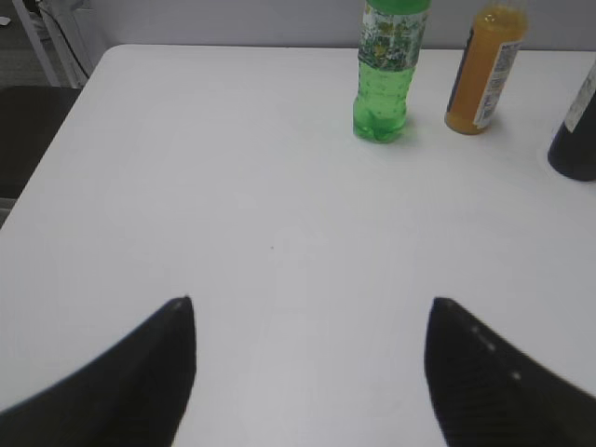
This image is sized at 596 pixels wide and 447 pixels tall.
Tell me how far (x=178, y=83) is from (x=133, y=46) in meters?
0.111

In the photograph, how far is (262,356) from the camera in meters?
0.325

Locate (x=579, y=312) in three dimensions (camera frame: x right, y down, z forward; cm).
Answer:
(21.9, 8.1, 35.9)

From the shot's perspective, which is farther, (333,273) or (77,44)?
(77,44)

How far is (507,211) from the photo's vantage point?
430mm

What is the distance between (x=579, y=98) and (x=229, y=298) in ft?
1.188

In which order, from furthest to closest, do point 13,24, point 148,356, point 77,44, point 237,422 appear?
point 13,24, point 77,44, point 237,422, point 148,356

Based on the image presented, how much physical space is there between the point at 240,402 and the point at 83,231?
205 millimetres

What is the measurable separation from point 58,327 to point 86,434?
0.312 m

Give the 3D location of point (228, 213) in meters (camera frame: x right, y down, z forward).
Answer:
(-0.063, 0.005, 0.416)

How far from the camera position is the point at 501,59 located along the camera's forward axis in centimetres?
42.9

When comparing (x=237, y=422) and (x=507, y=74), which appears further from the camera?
(x=507, y=74)

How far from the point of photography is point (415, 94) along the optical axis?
560 millimetres

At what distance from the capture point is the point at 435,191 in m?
0.446

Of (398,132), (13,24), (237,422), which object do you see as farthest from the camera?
(13,24)

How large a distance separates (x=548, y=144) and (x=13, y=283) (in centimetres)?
52.8

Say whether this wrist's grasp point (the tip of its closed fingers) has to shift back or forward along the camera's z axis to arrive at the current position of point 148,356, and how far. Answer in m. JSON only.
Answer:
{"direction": "back", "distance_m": 0.031}

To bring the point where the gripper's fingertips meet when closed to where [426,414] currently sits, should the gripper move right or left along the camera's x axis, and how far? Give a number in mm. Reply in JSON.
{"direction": "right", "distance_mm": 82}

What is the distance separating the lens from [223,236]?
1.307ft

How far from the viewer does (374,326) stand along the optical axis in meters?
0.345

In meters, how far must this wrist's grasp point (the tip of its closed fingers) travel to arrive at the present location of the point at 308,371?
0.214

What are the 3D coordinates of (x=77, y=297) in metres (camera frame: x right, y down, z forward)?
(-0.168, 0.068, 0.352)

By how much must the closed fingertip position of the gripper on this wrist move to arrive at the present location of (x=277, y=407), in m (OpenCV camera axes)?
(-0.016, 0.095, 0.183)

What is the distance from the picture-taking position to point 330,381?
0.315 metres

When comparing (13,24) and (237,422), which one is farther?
(13,24)

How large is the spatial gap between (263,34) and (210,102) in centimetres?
15.4

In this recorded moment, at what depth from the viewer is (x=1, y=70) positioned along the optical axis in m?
2.005
